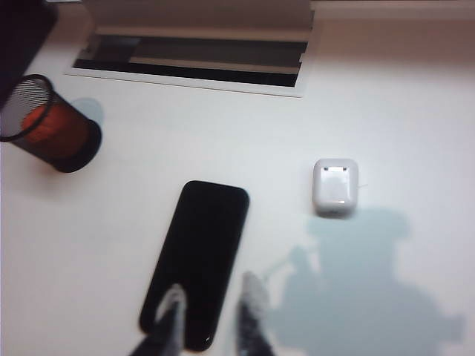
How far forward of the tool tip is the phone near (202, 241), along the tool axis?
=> 20.6cm
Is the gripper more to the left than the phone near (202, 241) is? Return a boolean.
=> False
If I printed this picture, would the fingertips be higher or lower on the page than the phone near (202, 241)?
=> Lower
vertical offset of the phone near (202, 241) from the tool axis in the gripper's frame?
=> 16.3cm down
